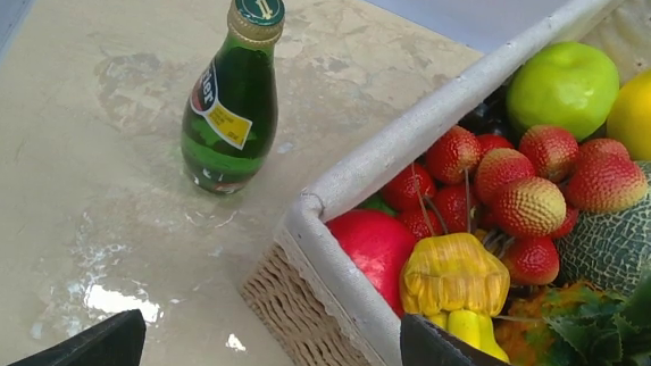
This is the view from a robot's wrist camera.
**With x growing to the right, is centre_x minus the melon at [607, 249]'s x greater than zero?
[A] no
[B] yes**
A

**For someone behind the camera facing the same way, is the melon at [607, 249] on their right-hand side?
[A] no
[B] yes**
B

